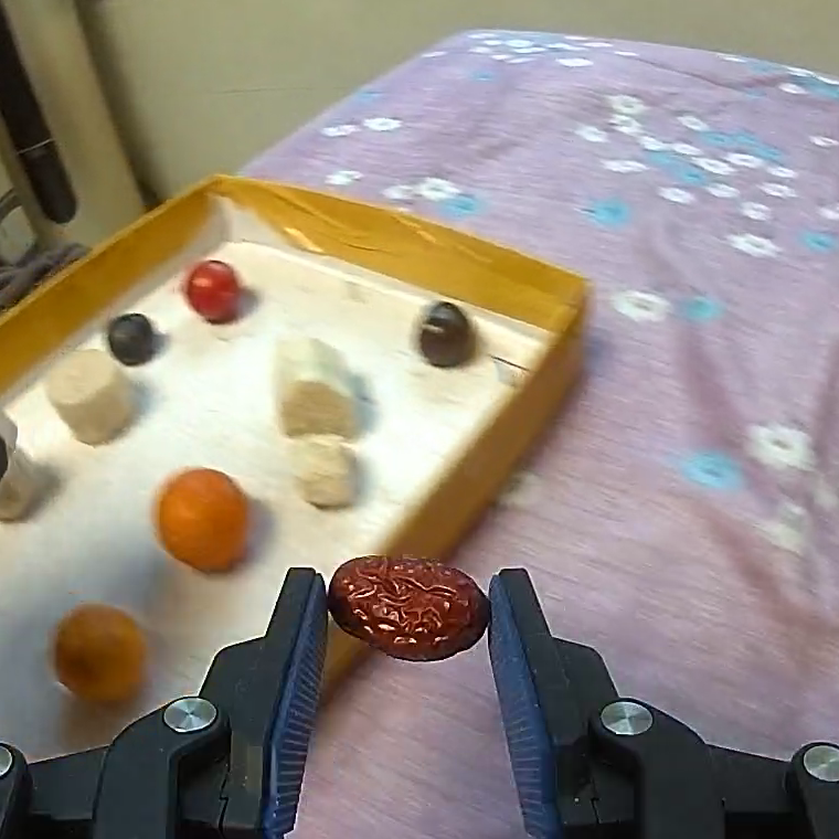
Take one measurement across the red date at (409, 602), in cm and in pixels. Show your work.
Actual span ~ 1.8 cm
Edge pixels: (406, 659), (412, 557)
Apparent span = sqrt((412 - 406)**2 + (659 - 557)**2) = 102 px
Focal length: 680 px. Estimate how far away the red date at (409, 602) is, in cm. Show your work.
Distance from the camera = focal length * actual span / apparent span = 680 * 1.8 / 102 = 12.0 cm
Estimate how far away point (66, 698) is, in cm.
19.6
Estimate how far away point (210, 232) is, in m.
0.368
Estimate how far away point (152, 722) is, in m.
0.075
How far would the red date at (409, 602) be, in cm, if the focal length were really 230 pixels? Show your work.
Distance from the camera = focal length * actual span / apparent span = 230 * 1.8 / 102 = 4.1 cm
